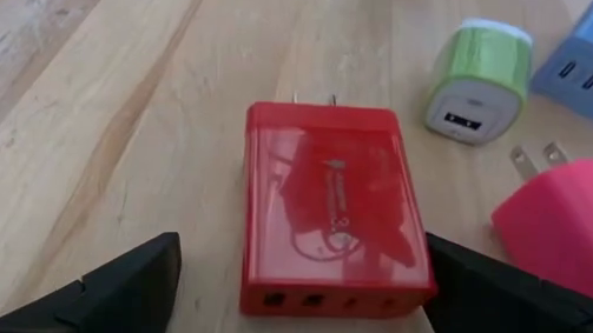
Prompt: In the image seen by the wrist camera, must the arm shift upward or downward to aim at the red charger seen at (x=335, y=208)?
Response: up

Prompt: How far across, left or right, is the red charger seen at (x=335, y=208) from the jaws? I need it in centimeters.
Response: right 0.9

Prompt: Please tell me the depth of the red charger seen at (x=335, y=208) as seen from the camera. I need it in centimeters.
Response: 9.3

